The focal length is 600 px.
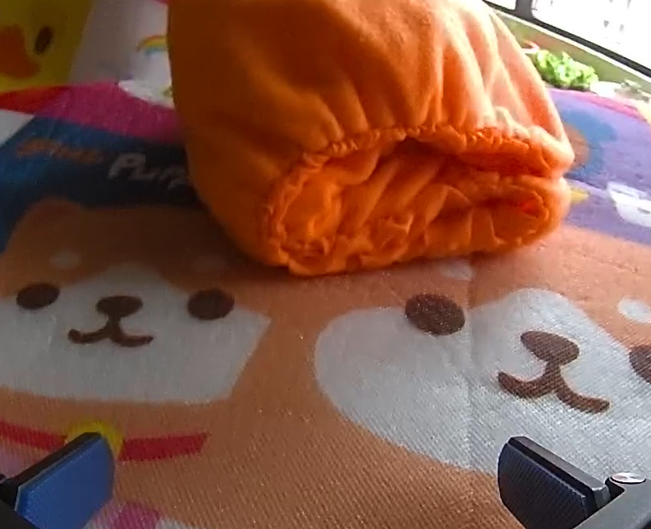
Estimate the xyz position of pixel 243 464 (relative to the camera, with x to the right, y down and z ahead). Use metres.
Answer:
(-0.022, 0.055, 0.158)

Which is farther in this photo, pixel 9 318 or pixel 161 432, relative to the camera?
pixel 9 318

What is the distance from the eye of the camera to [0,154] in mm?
297

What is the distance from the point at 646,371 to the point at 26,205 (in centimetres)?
27.5

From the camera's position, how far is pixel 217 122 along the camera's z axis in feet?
0.688

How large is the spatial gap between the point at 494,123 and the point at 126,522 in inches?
7.54

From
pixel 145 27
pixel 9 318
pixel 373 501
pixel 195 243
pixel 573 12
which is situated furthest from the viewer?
pixel 573 12

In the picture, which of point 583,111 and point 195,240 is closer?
point 195,240

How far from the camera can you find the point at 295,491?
0.501 ft

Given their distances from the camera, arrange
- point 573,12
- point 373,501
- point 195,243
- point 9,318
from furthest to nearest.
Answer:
point 573,12 > point 195,243 > point 9,318 > point 373,501

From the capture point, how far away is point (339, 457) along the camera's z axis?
0.535 ft

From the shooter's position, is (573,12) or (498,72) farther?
(573,12)

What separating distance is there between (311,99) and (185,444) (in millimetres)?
119

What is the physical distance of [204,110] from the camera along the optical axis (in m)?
0.213

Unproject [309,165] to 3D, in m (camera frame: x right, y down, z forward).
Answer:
(-0.005, -0.033, 0.199)

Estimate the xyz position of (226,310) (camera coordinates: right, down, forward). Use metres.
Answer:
(-0.035, 0.016, 0.211)

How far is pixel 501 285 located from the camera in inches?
9.28

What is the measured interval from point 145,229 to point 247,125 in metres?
0.075

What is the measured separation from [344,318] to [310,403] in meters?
0.043

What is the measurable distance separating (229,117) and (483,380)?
12.5 centimetres

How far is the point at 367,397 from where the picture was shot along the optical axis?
0.598 feet

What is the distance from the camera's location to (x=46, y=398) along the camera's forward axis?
0.168m

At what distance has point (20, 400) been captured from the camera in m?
0.165
